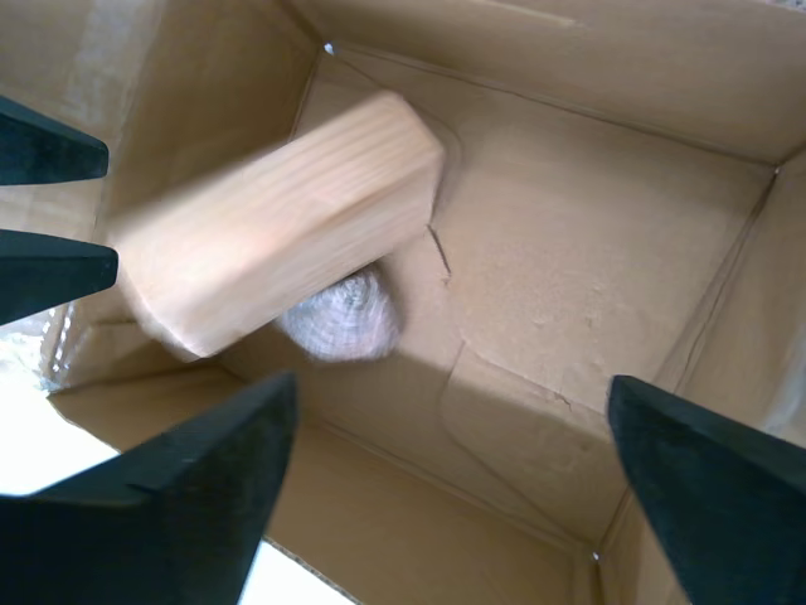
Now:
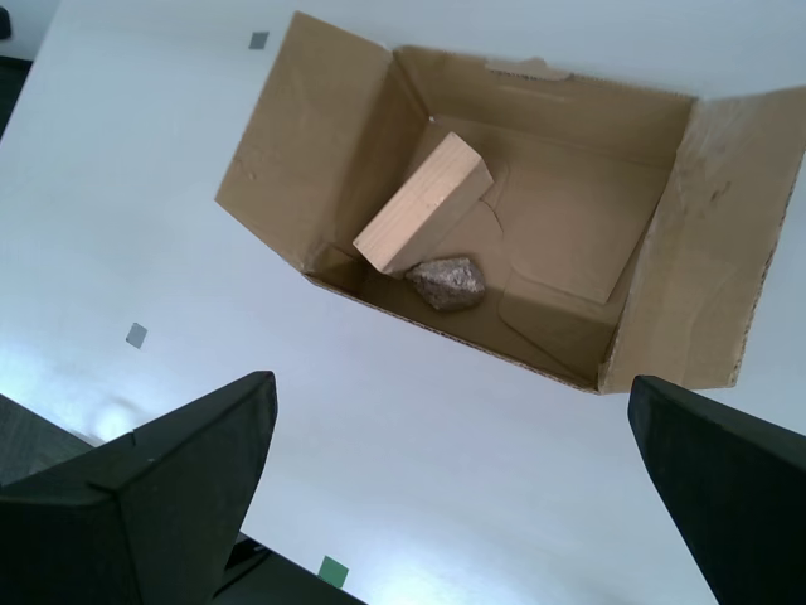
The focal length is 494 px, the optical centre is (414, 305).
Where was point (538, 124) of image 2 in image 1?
[519, 68]
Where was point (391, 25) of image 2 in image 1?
out of view
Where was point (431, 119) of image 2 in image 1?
[327, 48]
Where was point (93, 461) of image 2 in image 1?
on the gripper
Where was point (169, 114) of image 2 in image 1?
out of view
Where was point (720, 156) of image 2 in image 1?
out of view
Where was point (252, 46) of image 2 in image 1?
out of view
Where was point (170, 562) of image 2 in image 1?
on the gripper
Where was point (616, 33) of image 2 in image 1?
out of view
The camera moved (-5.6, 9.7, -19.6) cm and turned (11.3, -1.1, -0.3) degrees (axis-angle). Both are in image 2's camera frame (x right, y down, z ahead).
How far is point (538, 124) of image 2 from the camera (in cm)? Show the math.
In image 1: (519, 68)
Lens distortion: small
Corrected for the turn = (519, 68) rotated by (-11.3, 1.1, 0.3) degrees = (522, 179)
Parallax in y = 179 - 124 = 55 px
Pixels from centre = 179 - 305 = -126 px
Depth = (focal length * move down - pixels from centre * move ahead) / parallax = (494 * 9.7 - (-126) * (-19.6)) / 55 = (4791.8 - 2469.6) / 55 = 2322.2 / 55 = 42.2 cm
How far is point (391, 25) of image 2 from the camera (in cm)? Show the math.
In image 1: out of view, so can't triangulate
Estimated depth ≈ 51.5 cm
